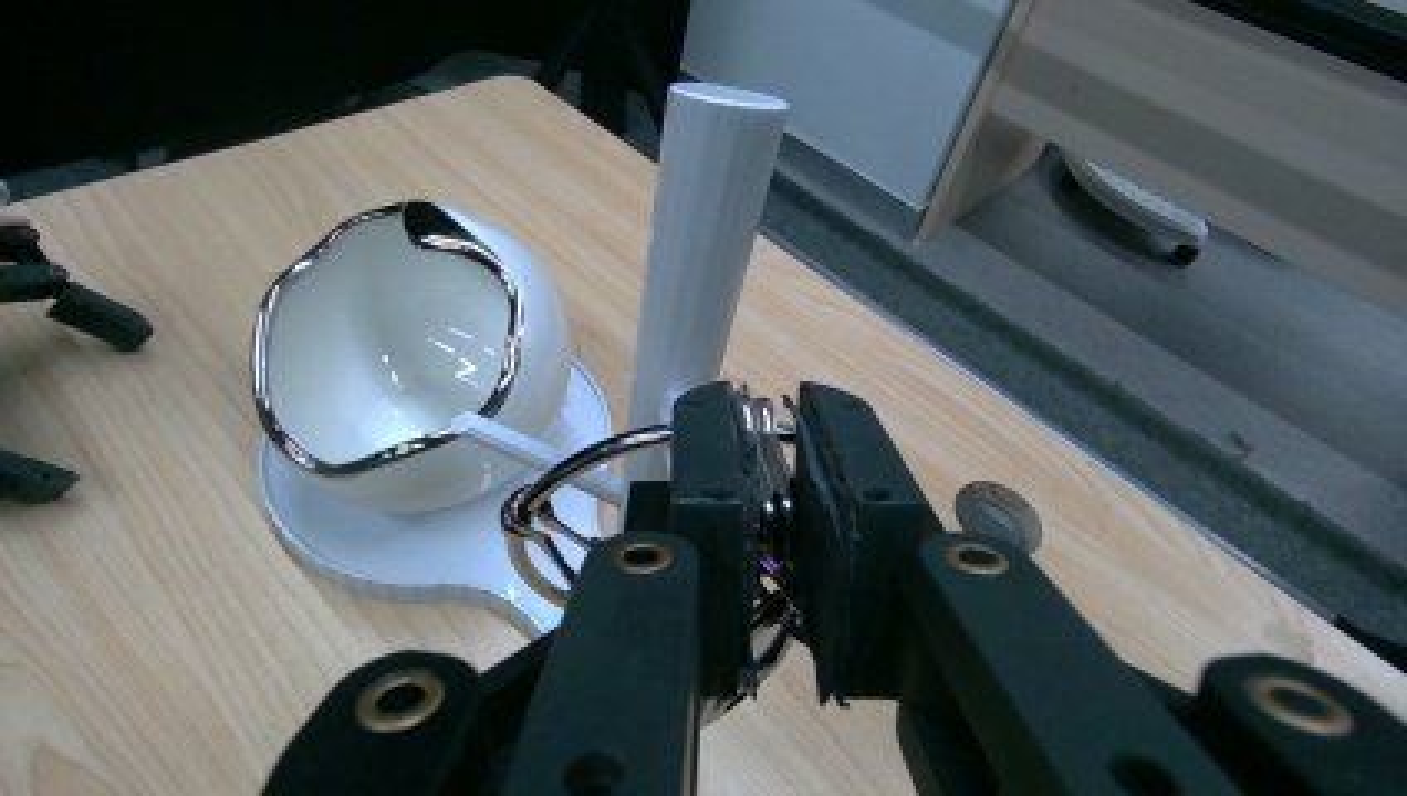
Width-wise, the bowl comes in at 130 mm.
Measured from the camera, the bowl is 355 mm away.
